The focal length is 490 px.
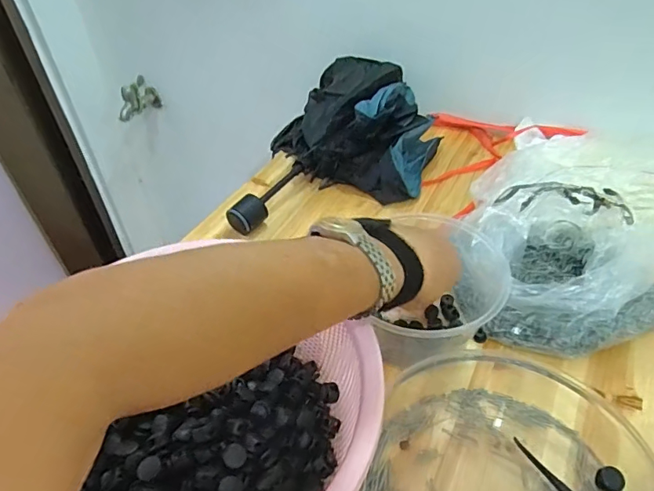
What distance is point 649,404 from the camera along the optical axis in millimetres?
408

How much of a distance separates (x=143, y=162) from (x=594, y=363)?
118.5cm

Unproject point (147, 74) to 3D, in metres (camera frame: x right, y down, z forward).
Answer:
(-0.419, -0.398, 1.142)

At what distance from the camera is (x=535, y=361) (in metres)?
0.45

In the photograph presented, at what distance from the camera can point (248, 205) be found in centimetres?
60.0

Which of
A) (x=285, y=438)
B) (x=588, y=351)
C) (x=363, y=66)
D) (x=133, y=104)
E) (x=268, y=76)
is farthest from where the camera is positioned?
(x=268, y=76)

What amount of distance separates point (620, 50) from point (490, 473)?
628 millimetres

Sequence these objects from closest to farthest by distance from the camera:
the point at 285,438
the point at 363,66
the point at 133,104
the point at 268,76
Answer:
1. the point at 285,438
2. the point at 363,66
3. the point at 133,104
4. the point at 268,76

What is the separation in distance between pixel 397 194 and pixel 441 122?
21.1 cm

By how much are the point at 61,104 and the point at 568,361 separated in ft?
4.01

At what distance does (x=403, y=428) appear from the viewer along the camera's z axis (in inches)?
15.82

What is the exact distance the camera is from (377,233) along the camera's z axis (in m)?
0.33

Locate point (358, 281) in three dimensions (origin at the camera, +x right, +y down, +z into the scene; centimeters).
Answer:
(1.9, 2.1, 28.7)

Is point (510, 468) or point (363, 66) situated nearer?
point (510, 468)

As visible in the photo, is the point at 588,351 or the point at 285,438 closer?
the point at 285,438

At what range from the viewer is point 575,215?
1.660 feet

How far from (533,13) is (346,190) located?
1.284ft

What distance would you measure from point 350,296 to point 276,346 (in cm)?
5.2

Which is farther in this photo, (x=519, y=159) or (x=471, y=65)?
(x=471, y=65)

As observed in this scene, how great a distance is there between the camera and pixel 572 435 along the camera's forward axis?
38.8 cm

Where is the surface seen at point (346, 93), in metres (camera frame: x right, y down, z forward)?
(0.027, -0.213, 0.686)

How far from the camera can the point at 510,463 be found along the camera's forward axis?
373mm

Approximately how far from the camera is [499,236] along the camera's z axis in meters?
0.48
